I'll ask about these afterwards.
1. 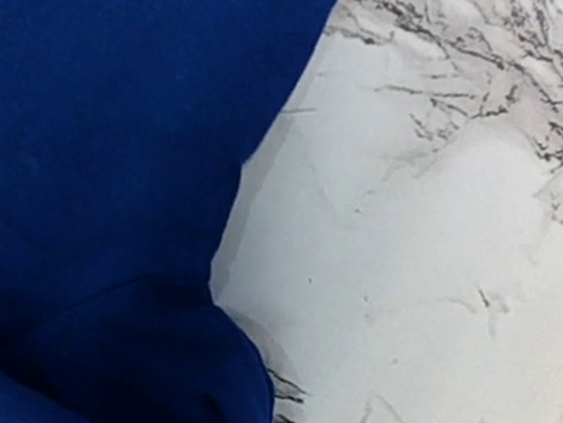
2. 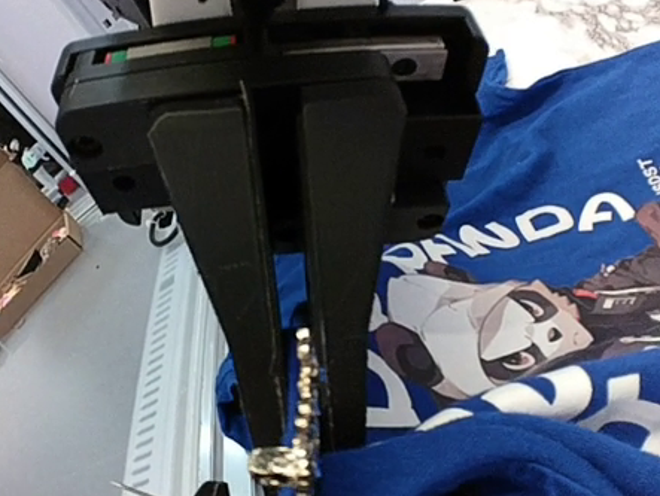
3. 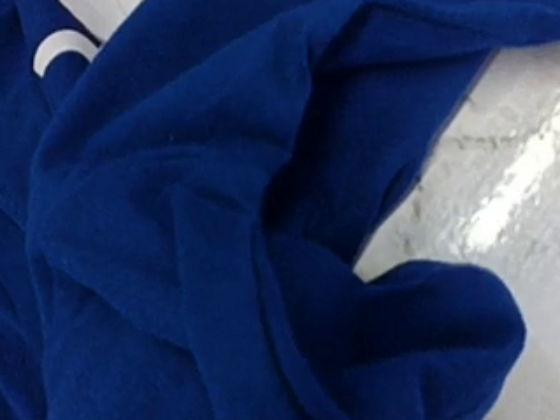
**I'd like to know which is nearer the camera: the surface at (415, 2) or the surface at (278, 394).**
The surface at (278, 394).

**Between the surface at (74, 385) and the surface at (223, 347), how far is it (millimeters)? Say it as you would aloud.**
Thirty-six millimetres.

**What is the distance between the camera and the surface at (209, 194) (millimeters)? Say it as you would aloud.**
One hundred two millimetres.

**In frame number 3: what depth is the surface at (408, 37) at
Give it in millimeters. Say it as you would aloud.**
One hundred twenty-one millimetres.

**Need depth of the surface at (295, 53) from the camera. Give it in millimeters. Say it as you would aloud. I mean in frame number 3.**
One hundred eleven millimetres.

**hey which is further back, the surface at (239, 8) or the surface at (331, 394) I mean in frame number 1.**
The surface at (331, 394).

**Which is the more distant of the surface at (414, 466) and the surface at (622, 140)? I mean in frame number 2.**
The surface at (622, 140).

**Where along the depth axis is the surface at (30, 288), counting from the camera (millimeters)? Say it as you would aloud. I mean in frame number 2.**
Six hundred forty-eight millimetres.

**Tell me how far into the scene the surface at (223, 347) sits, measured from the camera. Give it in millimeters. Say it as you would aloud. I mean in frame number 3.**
Eighty-four millimetres.

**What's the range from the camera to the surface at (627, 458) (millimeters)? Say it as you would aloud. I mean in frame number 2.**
Seventy-five millimetres.

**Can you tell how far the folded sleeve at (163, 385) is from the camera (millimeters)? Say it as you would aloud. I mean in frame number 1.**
One hundred fifty-four millimetres.

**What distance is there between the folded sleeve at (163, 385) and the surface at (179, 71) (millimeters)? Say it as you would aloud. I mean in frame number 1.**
Eighty-nine millimetres.

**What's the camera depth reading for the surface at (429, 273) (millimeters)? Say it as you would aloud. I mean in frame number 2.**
Two hundred fifty-nine millimetres.

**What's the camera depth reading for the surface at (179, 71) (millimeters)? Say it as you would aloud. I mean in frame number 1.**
One hundred forty-six millimetres.

